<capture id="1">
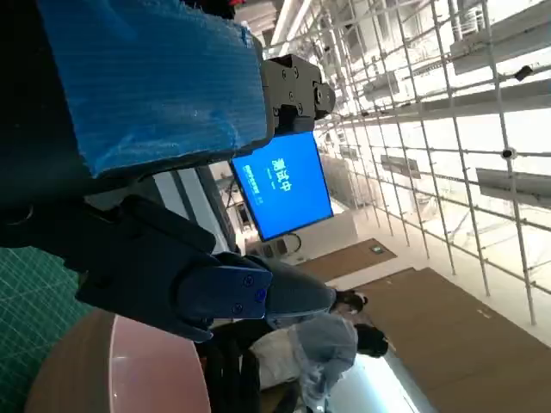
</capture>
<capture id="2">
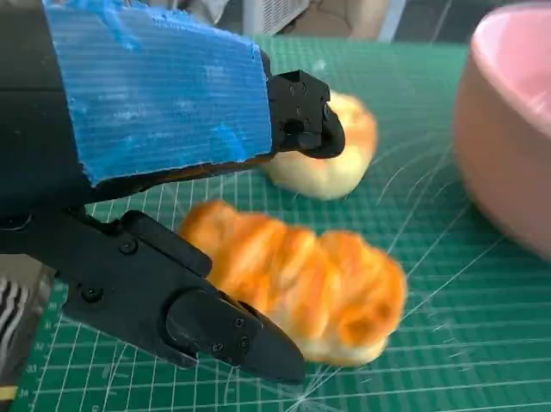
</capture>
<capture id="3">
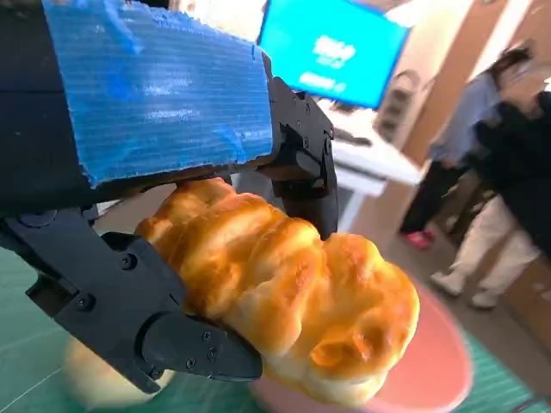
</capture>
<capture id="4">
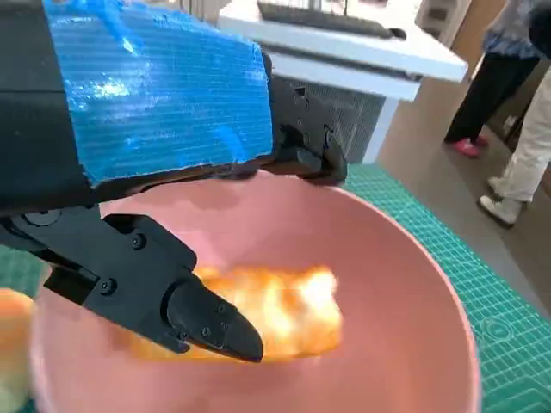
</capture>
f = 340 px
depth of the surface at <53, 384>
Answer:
Maybe 11.3 centimeters.
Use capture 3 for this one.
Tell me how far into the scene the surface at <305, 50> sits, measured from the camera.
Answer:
The surface at <305, 50> sits about 104.2 centimeters away.
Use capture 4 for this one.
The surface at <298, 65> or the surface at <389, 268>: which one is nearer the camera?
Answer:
The surface at <389, 268> is closer.
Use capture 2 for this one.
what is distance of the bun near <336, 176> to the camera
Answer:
21.2 centimeters.
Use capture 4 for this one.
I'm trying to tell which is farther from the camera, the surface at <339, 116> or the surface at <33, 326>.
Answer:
My answer is the surface at <339, 116>.
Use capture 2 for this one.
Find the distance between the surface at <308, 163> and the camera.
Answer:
About 21.1 centimeters from the camera.
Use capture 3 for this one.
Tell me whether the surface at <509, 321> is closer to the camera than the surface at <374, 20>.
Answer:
No
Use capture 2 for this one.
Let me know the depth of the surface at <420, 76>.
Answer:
About 33.5 centimeters from the camera.
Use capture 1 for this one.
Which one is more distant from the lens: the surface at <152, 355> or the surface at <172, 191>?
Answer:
The surface at <172, 191>.
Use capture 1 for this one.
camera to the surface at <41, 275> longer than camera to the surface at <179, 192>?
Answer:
No
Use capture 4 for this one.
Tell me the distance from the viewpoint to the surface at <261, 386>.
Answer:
19.8 centimeters, roughly.
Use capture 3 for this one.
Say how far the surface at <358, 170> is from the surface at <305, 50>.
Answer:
Around 42.0 centimeters, point to point.
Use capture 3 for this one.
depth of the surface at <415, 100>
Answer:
The depth is 323.5 centimeters.
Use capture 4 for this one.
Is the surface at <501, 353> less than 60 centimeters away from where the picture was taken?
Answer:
Yes
